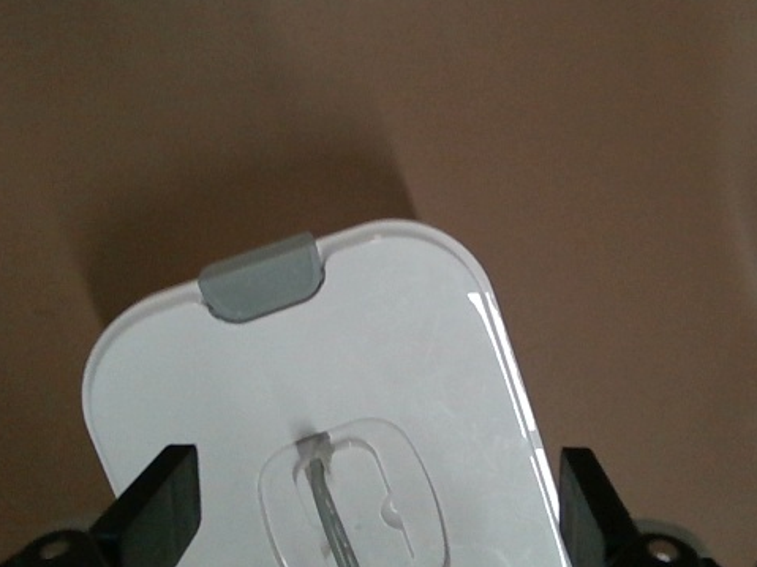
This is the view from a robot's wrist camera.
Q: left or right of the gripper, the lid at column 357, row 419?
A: left
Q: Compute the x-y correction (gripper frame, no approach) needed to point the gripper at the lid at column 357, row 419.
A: 0.9 inches left, 1.9 inches down
